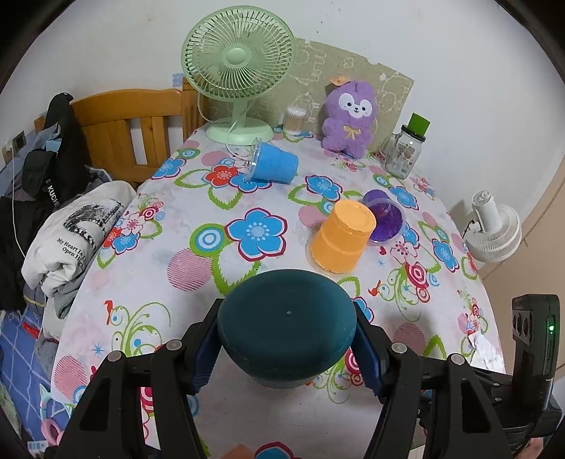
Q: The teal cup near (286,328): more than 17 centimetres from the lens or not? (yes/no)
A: no
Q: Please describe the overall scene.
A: A table with a colourful floral covering stands in a room with pale walls, and a black gripper holds a dark teal object above it. Blue, orange and purple cups lie on the table, with a green fan, a purple plush toy and a green-lidded clear jar towards the back. A wooden chair with clothing and a dark bag is on the left, while a small white fan and a black camera-like device are on the right.
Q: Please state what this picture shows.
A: The picture shows a gripper holding a dark teal, round-ended object above a table with a floral covering, on which various household items are placed.
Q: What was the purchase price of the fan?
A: The photo cannot show that.
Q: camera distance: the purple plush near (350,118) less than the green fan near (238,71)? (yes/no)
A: no
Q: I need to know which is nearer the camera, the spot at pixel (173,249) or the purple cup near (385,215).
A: the spot at pixel (173,249)
